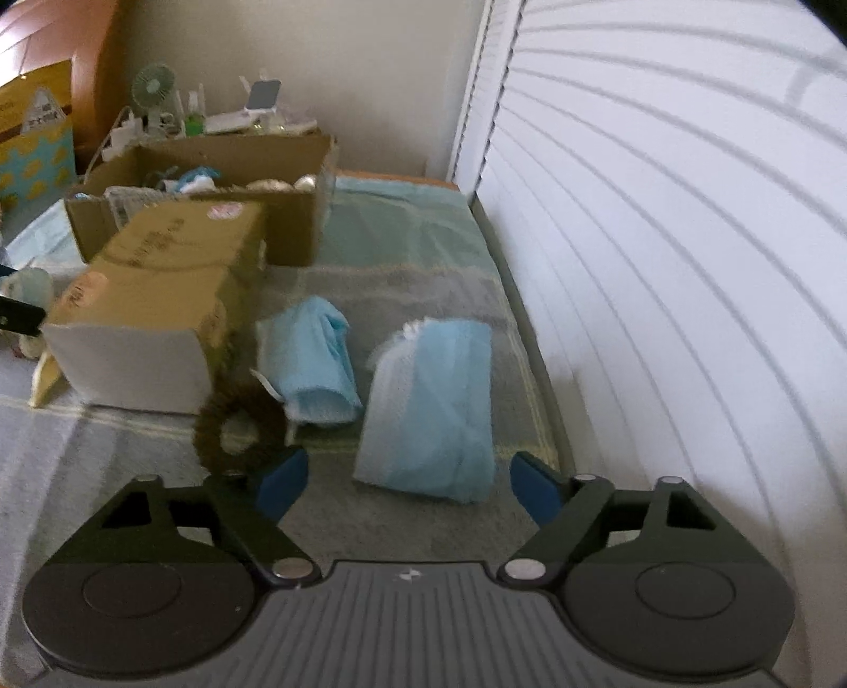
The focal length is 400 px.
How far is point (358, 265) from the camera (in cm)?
28.5
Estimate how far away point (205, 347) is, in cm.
15.2
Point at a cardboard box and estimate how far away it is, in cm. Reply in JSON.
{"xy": [139, 333], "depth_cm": 13.7}
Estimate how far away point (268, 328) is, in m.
0.20
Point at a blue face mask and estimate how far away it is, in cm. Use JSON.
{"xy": [304, 366], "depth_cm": 16.4}
